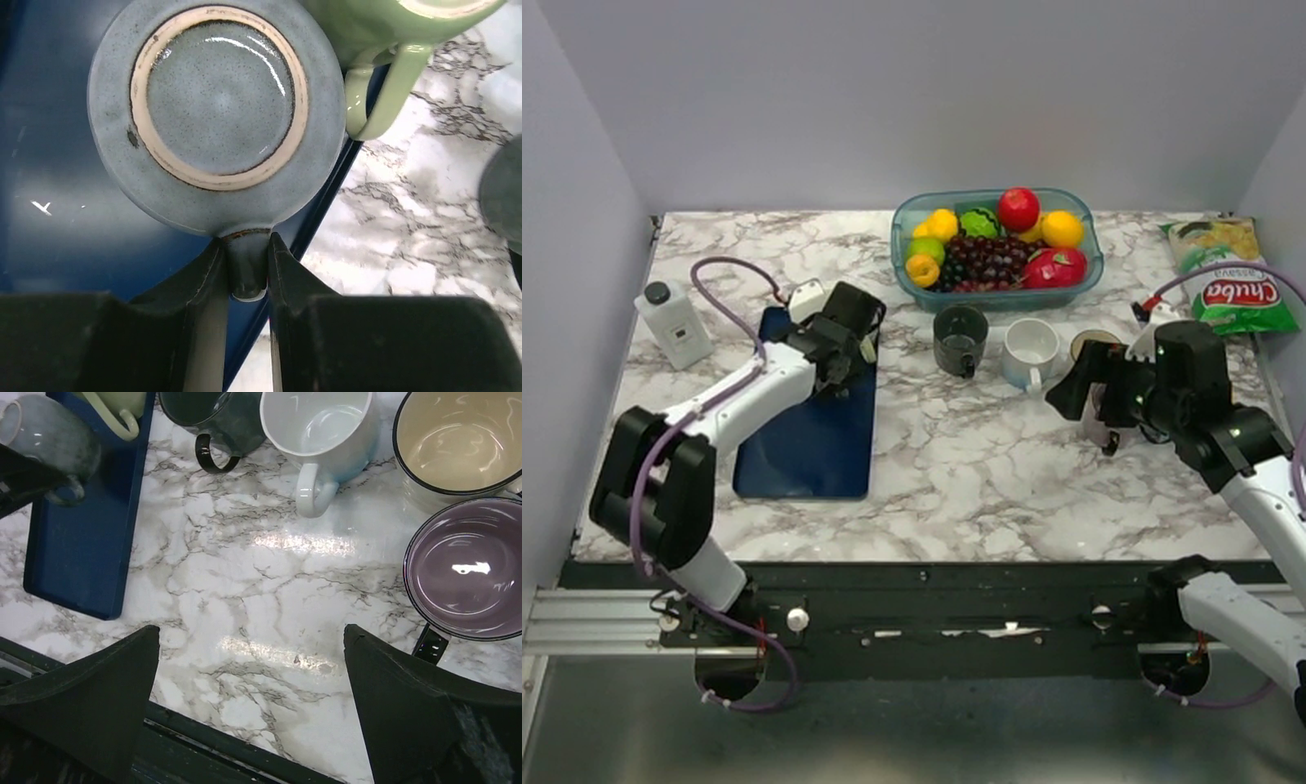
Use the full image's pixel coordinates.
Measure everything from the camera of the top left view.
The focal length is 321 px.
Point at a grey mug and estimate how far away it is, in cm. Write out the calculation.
Pixel: (220, 106)
Endpoints: (94, 57), (324, 181)
Apparent size = sqrt((324 - 94)**2 + (181 - 57)**2) = 261 px
Real size ~ 7.8 cm
Depth = focal length * real size / apparent size = 321 * 7.8 / 261 = 9.6 cm
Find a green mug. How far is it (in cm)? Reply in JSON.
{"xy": [384, 32], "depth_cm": 12.0}
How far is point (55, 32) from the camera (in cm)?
17.7
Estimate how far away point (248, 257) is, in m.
0.115
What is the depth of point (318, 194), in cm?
21.3
